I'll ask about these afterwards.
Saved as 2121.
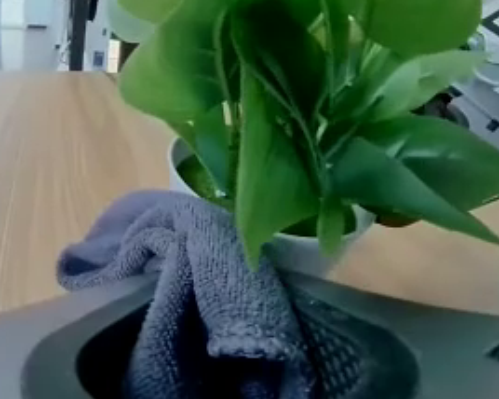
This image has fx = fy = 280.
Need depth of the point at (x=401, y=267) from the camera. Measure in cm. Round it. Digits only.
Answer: 26
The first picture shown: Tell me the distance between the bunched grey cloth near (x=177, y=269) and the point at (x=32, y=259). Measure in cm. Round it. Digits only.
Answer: 14
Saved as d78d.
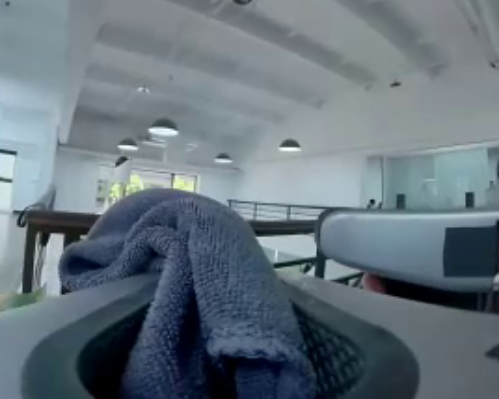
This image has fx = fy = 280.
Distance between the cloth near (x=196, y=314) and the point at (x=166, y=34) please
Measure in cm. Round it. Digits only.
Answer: 444
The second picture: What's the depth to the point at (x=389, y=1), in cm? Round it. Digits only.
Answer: 274
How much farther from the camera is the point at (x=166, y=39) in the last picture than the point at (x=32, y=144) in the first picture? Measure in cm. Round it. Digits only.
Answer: 349
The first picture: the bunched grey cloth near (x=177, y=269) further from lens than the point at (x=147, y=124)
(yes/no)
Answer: no
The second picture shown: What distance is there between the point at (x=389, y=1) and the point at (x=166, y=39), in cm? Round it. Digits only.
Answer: 324
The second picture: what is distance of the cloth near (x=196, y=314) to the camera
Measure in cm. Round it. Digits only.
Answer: 8
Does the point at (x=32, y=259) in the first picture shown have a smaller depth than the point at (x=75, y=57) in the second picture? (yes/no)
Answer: yes
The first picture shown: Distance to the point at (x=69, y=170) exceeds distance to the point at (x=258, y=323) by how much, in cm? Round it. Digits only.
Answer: 17
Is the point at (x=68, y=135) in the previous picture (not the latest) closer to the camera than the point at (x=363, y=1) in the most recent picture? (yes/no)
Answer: yes
